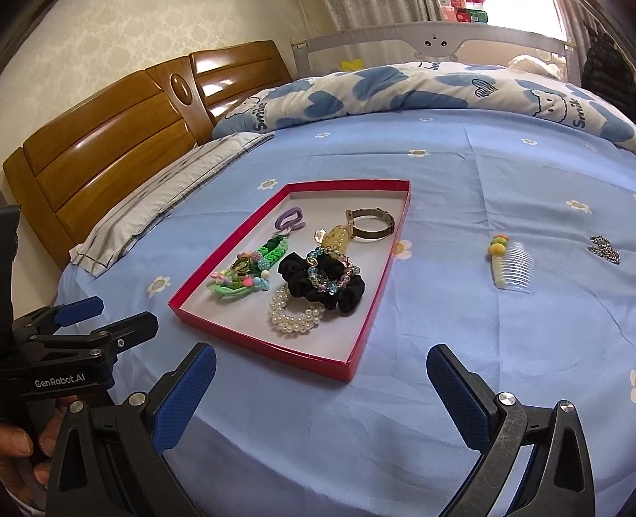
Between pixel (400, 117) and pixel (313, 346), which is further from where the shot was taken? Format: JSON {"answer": "pixel (400, 117)"}
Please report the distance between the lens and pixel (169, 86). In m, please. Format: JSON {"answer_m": 0.839}
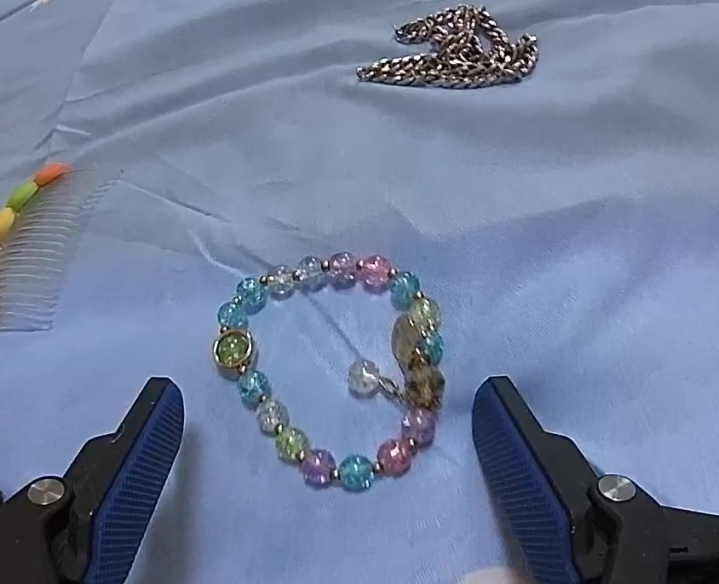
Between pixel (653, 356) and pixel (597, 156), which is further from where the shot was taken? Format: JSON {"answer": "pixel (597, 156)"}
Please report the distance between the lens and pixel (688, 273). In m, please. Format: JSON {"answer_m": 0.119}
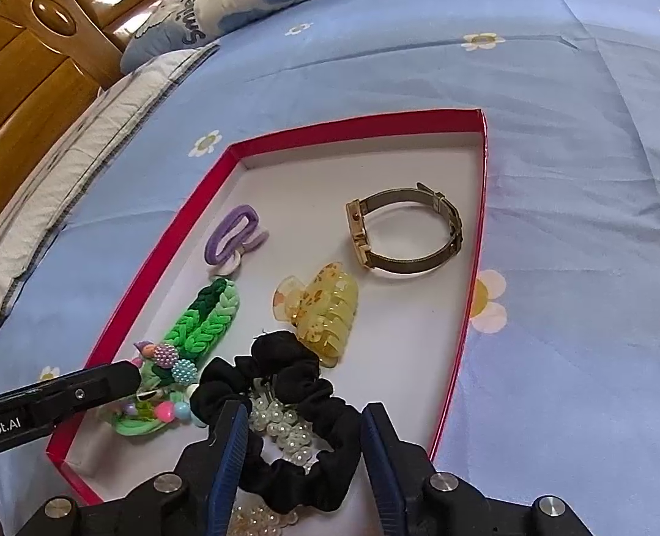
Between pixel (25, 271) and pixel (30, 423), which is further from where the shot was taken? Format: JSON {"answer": "pixel (25, 271)"}
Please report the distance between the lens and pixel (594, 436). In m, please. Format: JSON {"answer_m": 0.109}
